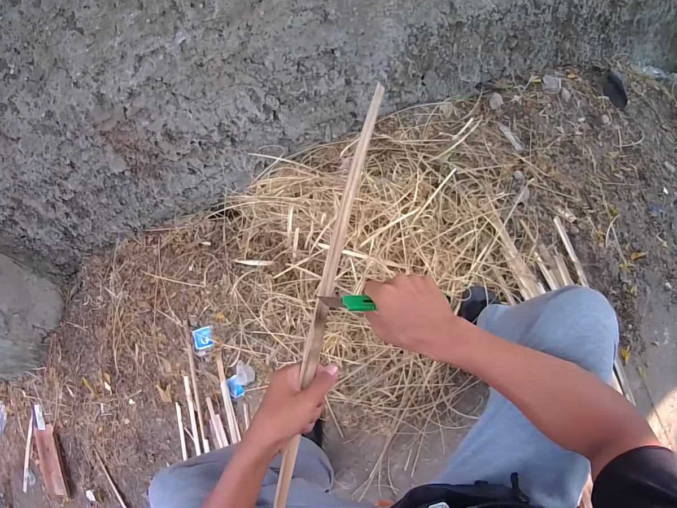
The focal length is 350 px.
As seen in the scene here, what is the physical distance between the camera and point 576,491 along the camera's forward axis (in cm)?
30.2

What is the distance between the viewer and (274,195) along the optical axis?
2.889ft

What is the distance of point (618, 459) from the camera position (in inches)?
7.78

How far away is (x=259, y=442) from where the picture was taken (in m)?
0.311

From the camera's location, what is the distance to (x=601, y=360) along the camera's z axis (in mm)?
302

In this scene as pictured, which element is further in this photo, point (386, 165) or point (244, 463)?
point (386, 165)

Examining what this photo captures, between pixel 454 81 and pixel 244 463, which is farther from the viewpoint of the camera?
pixel 454 81

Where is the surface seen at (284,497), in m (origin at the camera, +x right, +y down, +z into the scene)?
(-0.068, 0.289, 0.340)

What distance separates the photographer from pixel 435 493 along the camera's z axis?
312 mm

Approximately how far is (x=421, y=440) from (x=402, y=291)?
20.41 inches

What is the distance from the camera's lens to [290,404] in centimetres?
33.7

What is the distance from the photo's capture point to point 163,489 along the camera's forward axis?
319 millimetres

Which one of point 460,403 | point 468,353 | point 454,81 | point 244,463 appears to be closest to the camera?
point 244,463

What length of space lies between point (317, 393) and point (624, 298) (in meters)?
0.881

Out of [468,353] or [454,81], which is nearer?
[468,353]

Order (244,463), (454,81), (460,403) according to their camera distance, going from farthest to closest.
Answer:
(454,81) → (460,403) → (244,463)

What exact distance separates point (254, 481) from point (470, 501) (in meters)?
0.237

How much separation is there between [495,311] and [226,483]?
64.5 centimetres

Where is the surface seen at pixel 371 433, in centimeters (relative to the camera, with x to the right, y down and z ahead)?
(7.4, 42.0, 73.6)

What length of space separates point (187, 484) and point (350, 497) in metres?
0.504

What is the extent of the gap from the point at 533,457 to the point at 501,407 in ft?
0.265

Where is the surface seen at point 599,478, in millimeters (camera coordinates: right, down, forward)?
(244, 211, 205)

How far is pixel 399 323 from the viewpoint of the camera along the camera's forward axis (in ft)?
1.247
